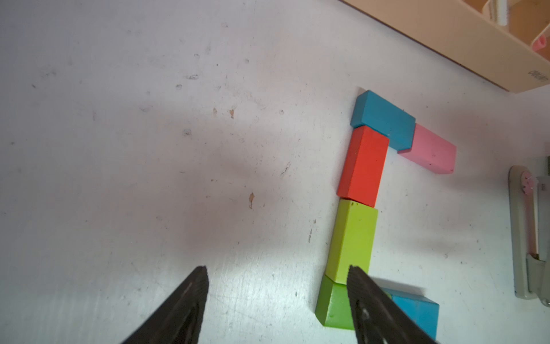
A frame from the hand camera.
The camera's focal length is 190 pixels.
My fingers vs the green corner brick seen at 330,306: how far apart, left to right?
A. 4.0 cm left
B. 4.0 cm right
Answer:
B
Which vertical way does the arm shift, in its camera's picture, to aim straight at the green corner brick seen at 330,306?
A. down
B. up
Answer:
A
